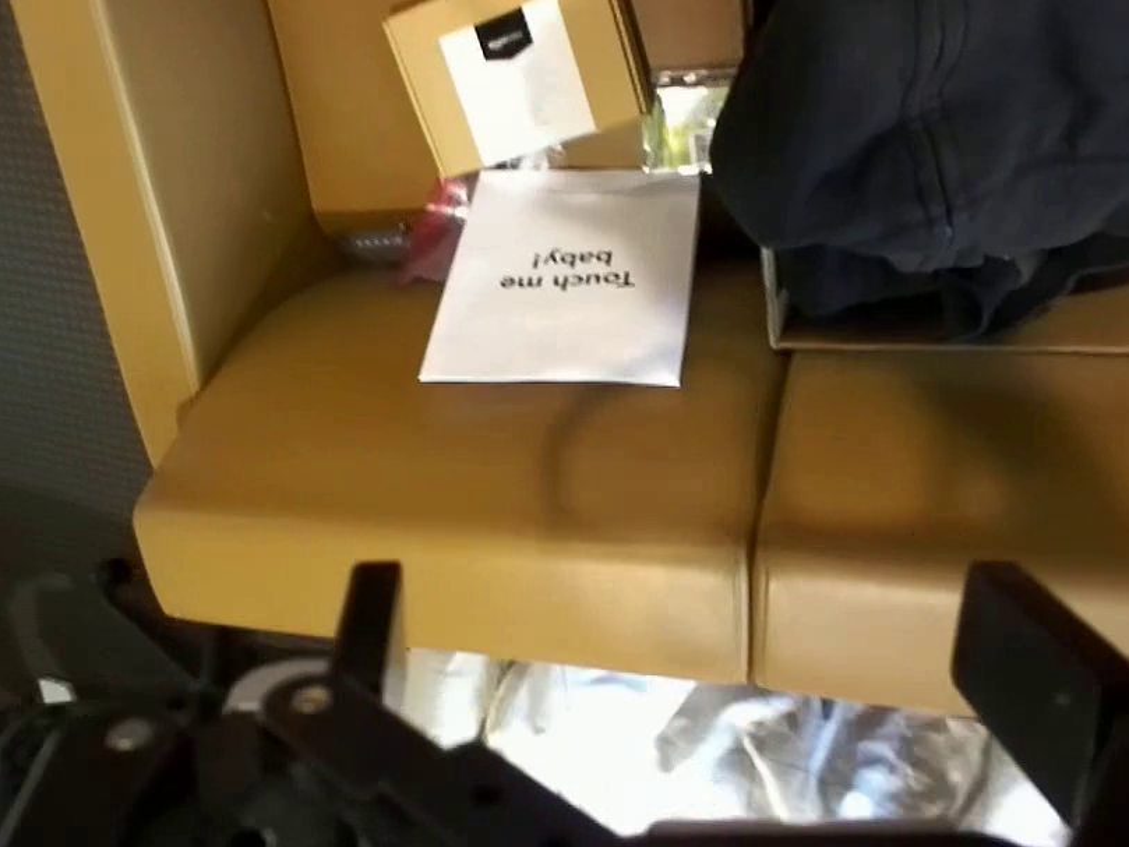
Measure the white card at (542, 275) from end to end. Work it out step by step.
Physical span ≈ 23.2 cm
Endpoints: (450, 274), (691, 279)
Apparent span = sqrt((691 - 450)^2 + (279 - 274)^2) = 241 px
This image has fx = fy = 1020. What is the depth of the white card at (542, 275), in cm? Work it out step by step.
Depth = focal length * physical span / apparent span = 1020 * 23.2 / 241 = 98.2 cm
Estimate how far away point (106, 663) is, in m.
2.353
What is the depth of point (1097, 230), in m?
0.749
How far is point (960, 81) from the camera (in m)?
0.693
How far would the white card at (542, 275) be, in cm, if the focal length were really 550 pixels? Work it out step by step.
Depth = focal length * physical span / apparent span = 550 * 23.2 / 241 = 52.9 cm
